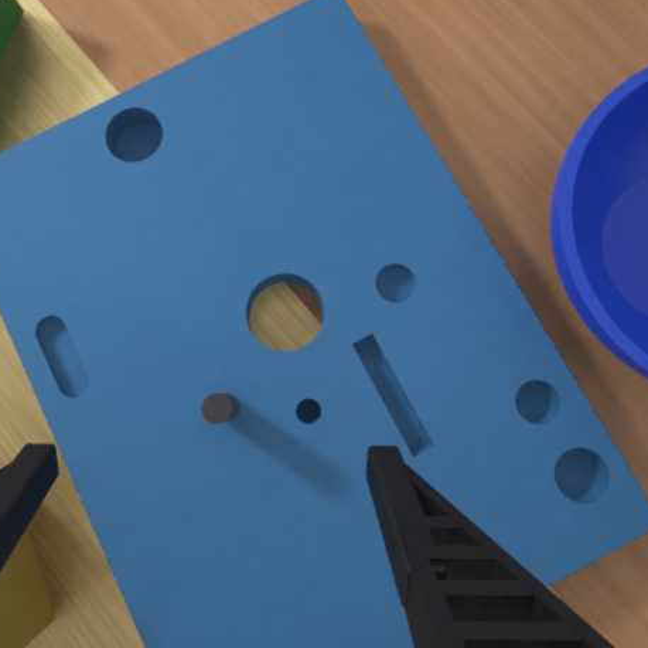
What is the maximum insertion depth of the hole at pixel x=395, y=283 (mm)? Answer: 5
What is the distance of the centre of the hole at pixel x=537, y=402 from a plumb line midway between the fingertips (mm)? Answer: 89
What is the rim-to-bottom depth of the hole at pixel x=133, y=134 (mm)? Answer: 11
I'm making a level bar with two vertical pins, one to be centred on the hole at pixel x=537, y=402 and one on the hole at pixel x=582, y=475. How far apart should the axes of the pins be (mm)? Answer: 24
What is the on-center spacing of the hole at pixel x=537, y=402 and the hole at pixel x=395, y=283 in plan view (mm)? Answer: 55
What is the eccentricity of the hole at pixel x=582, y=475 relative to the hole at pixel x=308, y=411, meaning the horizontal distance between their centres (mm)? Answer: 82
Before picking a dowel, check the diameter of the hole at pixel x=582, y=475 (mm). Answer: 16
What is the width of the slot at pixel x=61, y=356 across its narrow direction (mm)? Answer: 10
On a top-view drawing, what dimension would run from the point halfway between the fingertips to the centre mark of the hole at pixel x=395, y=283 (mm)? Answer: 67
